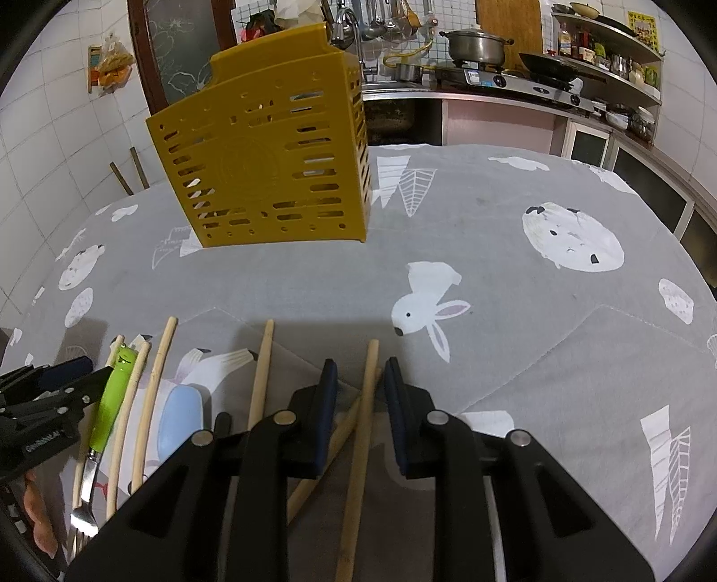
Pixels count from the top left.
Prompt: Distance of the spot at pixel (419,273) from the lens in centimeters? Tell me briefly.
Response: Looks like 16.5 centimeters.

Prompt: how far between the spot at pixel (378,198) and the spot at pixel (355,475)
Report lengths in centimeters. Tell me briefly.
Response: Roughly 20.6 centimeters.

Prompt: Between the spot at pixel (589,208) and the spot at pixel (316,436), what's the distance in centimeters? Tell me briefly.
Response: It's about 31.1 centimeters.

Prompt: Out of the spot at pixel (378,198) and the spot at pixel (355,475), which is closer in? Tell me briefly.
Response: Looks like the spot at pixel (355,475).

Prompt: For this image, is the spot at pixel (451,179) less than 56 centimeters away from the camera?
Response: yes

